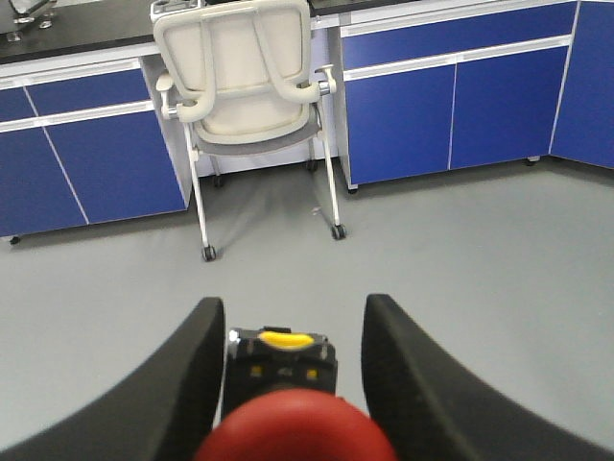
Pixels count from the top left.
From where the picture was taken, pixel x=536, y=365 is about 1.27 m away.
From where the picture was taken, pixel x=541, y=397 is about 1.19 m away.
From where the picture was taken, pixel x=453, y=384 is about 0.08 m away.
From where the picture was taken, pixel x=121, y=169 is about 1.76 m away.
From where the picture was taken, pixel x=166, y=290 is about 1.62 m away.
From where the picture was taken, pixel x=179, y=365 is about 0.08 m away.
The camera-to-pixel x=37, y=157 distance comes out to 1.70 m.
